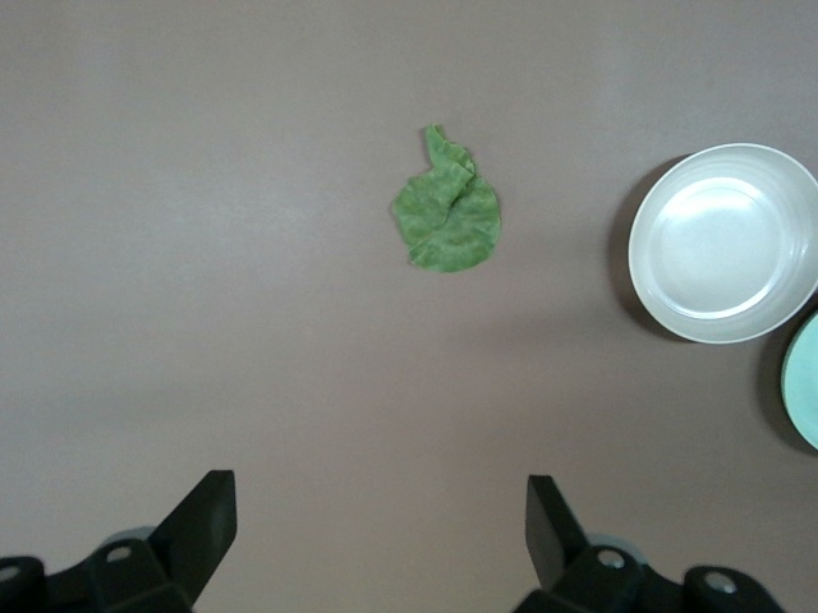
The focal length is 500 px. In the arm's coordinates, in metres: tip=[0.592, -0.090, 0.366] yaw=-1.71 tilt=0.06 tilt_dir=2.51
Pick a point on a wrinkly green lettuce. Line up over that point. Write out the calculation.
Wrinkly green lettuce: at (449, 211)
Where the gripper would land: (413, 322)
Error right in the image ≈ 0.039 m
Error up in the image ≈ 0.116 m
Image right, in the arm's axes = (cos(yaw), sin(yaw)) = (cos(-1.71), sin(-1.71)) = (-0.139, -0.990)
Image up, in the arm's axes = (-sin(yaw), cos(yaw)) = (0.990, -0.139)
Move = error right * image right + error up * image up = 0.039 * (-0.139, -0.990) + 0.116 * (0.990, -0.139) = (0.109, -0.055) m
New position = tip + move = (0.592, -0.090) + (0.109, -0.055) = (0.701, -0.145) m
Length of the move = sqrt(0.109^2 + (-0.055)^2) = 0.122 m
Lined up before moving (within 0.02 m)? 0.122 >= 0.02, so no
